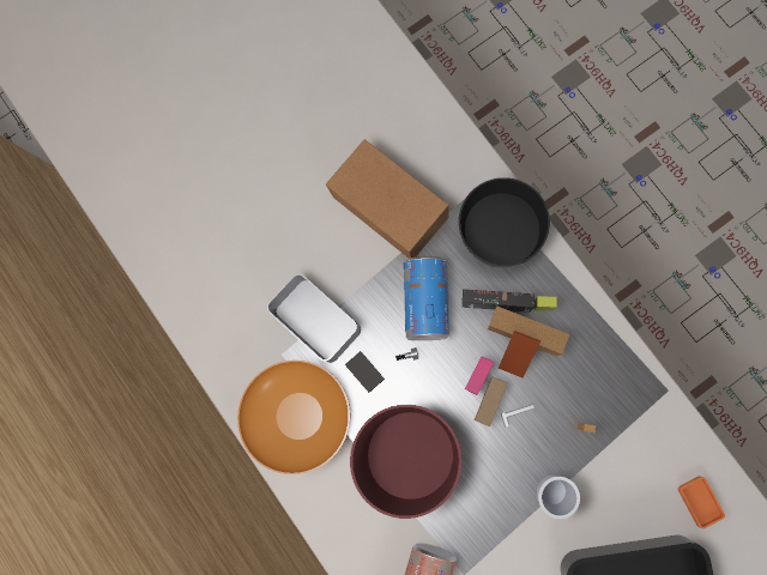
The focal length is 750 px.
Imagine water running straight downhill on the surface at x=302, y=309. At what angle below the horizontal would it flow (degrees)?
0 deg

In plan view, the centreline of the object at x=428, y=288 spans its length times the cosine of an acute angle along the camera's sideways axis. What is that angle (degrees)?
89 deg

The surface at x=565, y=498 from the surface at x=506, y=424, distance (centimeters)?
13.7 cm

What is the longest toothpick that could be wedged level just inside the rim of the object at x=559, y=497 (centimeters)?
4.8 cm

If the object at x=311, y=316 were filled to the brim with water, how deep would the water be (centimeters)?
5.1 cm

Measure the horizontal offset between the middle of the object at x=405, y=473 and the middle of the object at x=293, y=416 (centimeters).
18.0 cm

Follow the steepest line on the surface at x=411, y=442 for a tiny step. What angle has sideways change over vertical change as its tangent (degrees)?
90 deg

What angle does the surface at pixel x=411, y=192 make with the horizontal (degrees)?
0 deg

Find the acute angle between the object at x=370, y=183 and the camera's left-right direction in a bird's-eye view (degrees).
40 deg

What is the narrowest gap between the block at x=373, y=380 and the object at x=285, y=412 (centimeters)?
2.5 cm

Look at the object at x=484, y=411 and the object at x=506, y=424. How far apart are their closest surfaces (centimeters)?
0.8 cm

